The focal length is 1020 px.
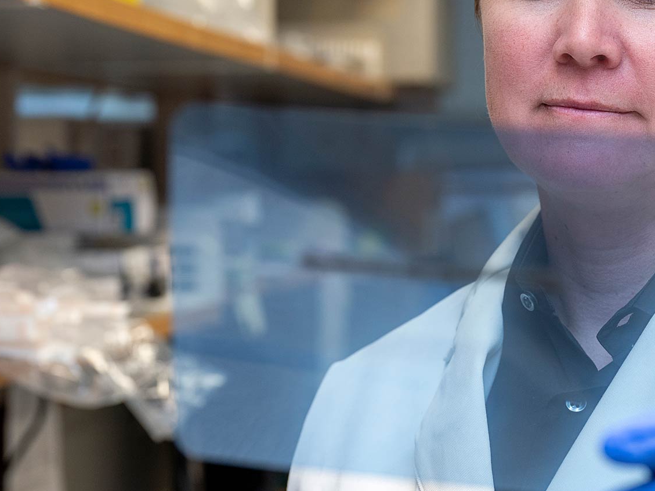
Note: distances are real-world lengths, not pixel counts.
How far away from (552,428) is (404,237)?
0.18m

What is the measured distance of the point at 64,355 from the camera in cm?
148

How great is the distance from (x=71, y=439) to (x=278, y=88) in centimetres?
94

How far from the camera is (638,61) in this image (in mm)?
663

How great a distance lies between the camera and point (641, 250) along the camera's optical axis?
27.3 inches

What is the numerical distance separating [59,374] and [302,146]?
80cm

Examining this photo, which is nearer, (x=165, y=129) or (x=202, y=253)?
(x=202, y=253)

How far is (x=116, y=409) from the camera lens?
2.40m

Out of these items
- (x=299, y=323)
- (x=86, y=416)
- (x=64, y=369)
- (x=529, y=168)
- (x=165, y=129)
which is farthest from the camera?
(x=165, y=129)

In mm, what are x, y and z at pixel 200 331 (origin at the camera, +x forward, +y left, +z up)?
(897, 111, -75)

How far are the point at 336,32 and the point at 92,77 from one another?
1.01 metres

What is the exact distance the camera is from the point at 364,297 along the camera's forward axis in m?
0.78

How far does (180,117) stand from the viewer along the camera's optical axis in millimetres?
893

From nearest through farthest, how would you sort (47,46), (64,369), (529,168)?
1. (529,168)
2. (64,369)
3. (47,46)

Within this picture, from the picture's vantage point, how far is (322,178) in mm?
786

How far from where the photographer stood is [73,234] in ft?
6.03

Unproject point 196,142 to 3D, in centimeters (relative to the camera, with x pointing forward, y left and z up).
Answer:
(87, 11, 9)

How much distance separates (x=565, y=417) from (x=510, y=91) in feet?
0.75

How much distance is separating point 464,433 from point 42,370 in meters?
0.85

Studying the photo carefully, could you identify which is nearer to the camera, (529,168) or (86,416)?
(529,168)

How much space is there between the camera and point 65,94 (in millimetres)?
2446

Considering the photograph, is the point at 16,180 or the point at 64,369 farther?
the point at 16,180

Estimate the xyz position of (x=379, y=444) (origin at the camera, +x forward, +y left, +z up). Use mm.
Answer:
(796, -40, -155)
